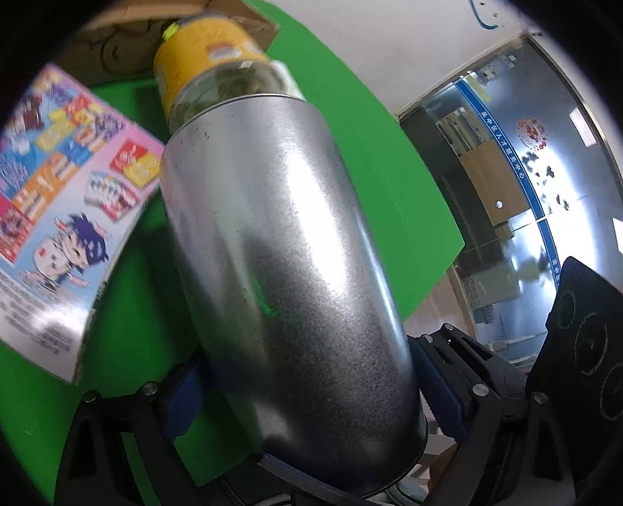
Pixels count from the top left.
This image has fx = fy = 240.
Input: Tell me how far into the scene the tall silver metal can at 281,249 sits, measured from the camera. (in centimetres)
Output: Somewhere near 7.5 cm.
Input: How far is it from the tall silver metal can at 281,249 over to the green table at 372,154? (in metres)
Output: Somewhere around 0.320 m.
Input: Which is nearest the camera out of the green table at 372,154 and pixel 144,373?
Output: Going with pixel 144,373.
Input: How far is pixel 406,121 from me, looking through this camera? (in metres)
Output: Pixel 406,121 sits about 2.040 m away.
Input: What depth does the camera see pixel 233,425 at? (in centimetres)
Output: 11.1 cm.
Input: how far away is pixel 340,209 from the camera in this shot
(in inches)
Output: Pixel 340,209 sits about 3.4 in away.
